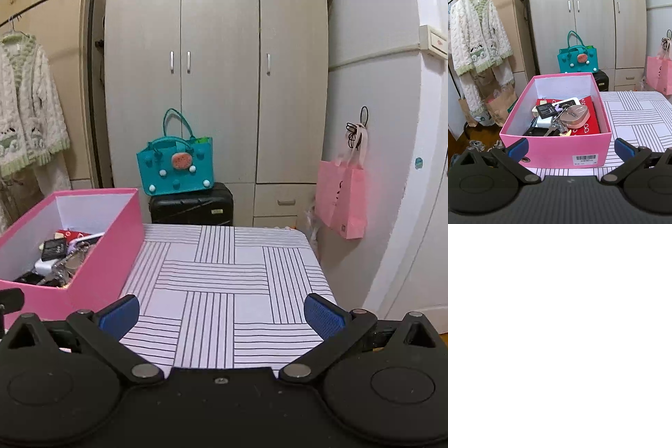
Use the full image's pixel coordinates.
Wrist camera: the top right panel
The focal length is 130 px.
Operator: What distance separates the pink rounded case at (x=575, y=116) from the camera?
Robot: 35.3 centimeters
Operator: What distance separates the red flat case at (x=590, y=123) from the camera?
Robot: 35.4 centimeters
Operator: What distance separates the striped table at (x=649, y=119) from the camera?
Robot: 37.4 centimeters
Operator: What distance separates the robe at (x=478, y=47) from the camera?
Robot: 75.2 centimeters
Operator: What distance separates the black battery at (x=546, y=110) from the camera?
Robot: 39.9 centimeters
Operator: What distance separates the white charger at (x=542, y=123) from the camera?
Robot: 37.1 centimeters
